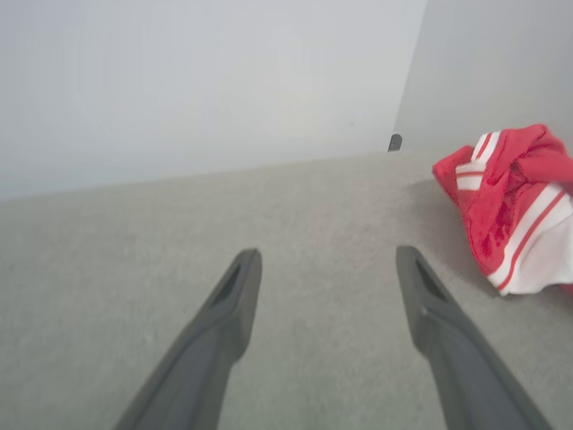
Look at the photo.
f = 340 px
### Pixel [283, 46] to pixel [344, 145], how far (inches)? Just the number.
8.8

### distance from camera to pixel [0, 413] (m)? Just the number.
0.171

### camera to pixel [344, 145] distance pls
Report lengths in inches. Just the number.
25.0

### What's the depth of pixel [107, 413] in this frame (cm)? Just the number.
17.1

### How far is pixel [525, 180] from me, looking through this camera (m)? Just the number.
0.234

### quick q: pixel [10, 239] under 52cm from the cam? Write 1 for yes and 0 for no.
1

